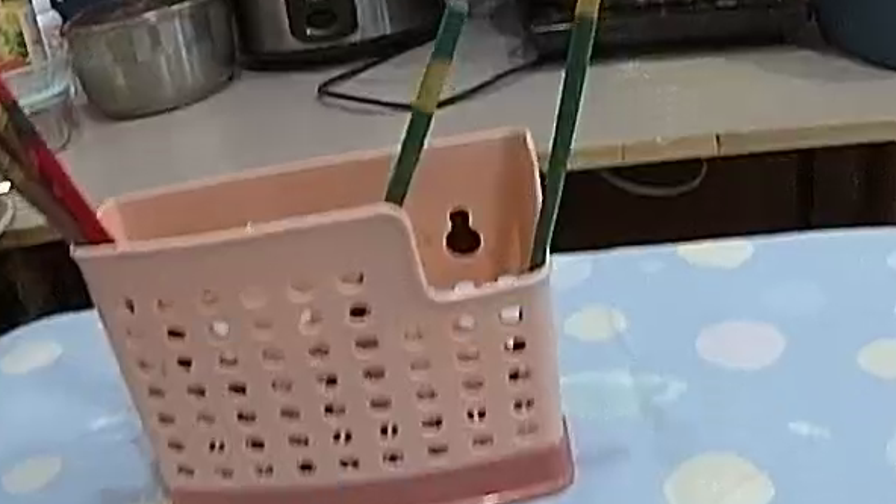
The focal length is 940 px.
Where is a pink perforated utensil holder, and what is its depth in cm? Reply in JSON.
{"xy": [324, 348], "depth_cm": 37.1}
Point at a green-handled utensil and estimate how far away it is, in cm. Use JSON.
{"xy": [551, 206], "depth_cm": 34.2}
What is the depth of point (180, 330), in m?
0.38
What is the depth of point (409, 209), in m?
0.40
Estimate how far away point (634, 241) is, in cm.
78.8
